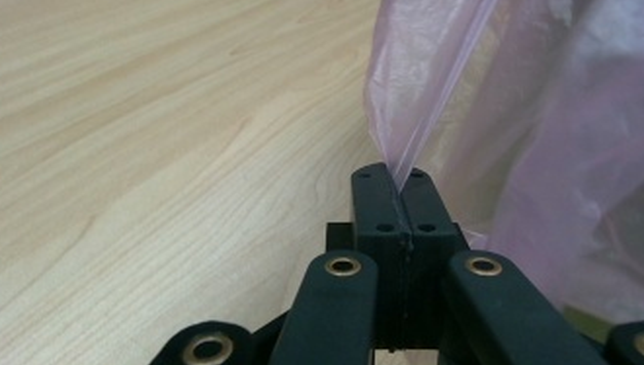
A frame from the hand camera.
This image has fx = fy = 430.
Looking at point (188, 278) and point (127, 116), the camera sits closer to point (188, 278).
Between point (356, 129) and point (127, 116), the distance is 15 centimetres.
Point (201, 364) appears at a camera distance of 6 centimetres.
The z-distance from the camera to point (116, 358) is 19 centimetres.
Out of point (262, 137) and point (436, 221), closest to the camera is point (436, 221).
The z-distance from the camera to point (356, 129) is 30 centimetres.
